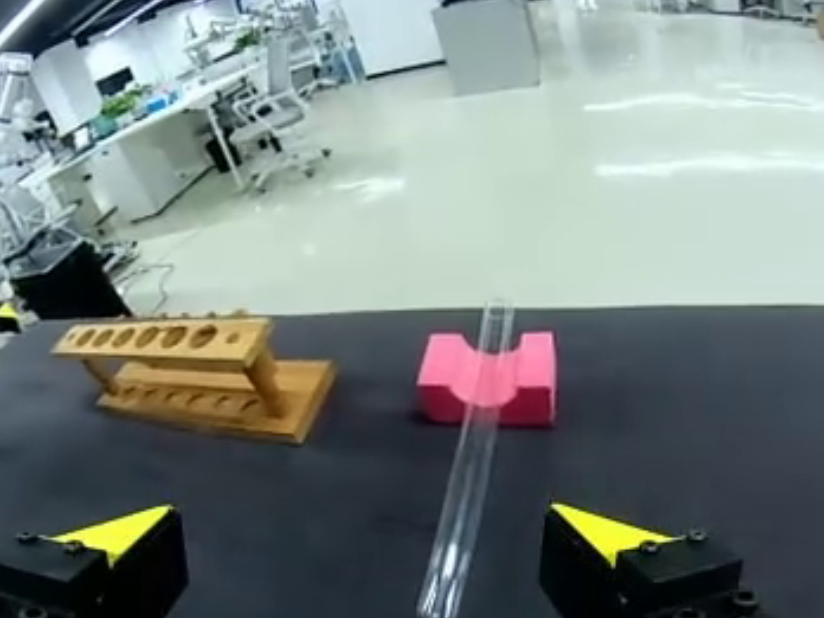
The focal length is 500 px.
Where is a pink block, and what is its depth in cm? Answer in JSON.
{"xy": [519, 384], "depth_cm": 27.1}
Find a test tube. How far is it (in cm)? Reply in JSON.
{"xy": [458, 531], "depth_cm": 25.1}
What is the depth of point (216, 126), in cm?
318.7
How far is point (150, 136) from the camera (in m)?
3.563
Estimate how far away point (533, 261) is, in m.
1.767
